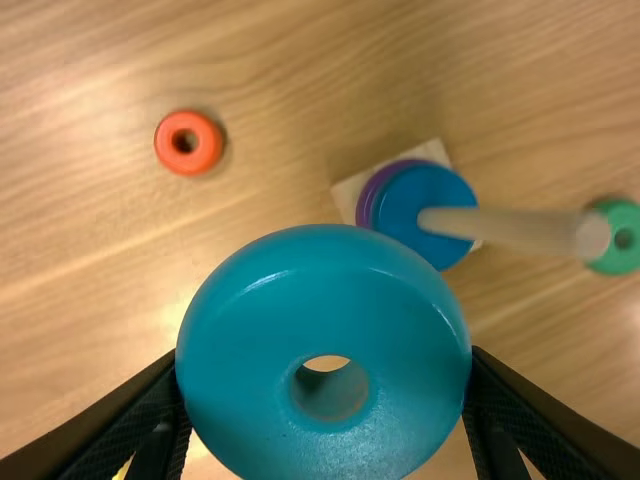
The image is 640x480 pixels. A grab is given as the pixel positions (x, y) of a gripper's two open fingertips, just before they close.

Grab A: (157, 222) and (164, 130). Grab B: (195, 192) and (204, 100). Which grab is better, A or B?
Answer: B

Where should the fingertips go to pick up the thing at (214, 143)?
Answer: [[169, 186], [214, 104]]

